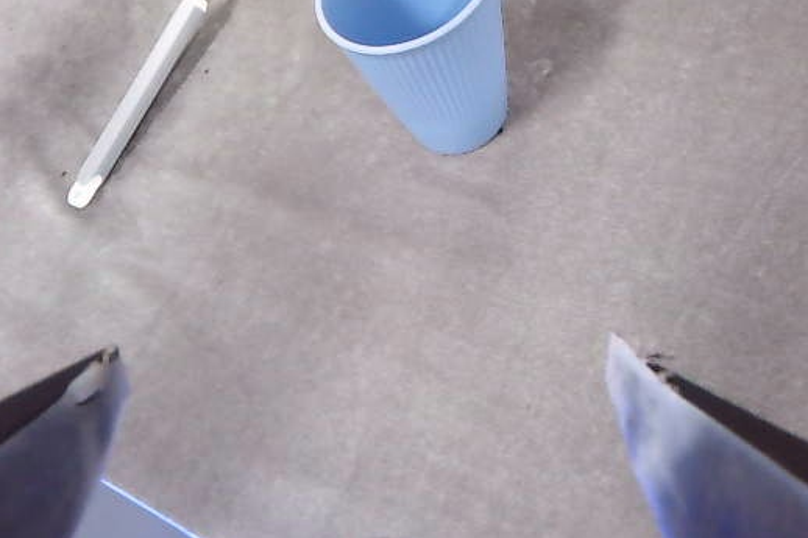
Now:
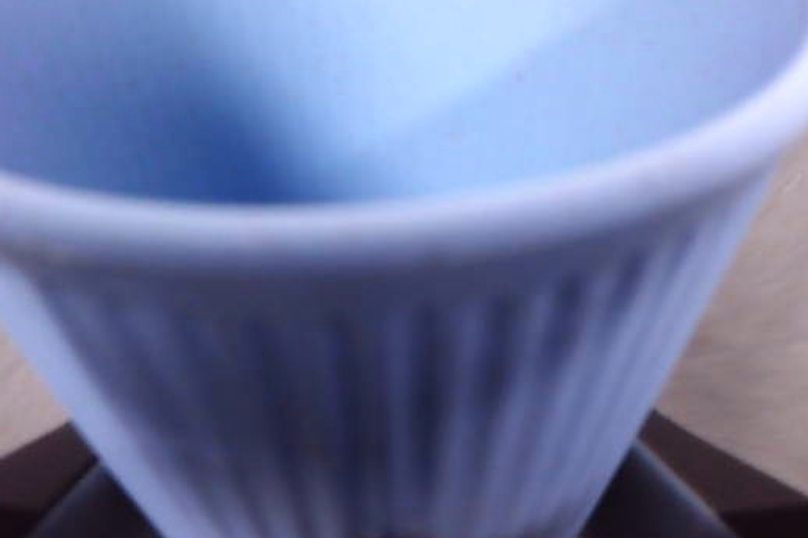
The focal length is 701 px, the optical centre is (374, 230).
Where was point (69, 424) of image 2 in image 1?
on the gripper
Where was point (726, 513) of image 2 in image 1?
on the gripper
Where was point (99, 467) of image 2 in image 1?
on the gripper
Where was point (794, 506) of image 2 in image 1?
on the gripper
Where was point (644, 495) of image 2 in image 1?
on the gripper
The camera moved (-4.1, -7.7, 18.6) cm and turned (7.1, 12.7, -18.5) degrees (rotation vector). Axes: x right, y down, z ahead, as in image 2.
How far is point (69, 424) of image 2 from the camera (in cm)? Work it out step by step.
Same point in image 1: it moves with the camera, so can't triangulate
Depth by eye ≈ 10.1 cm
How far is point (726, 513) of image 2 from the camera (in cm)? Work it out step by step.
Same point in image 1: it moves with the camera, so can't triangulate
Depth by eye ≈ 9.4 cm
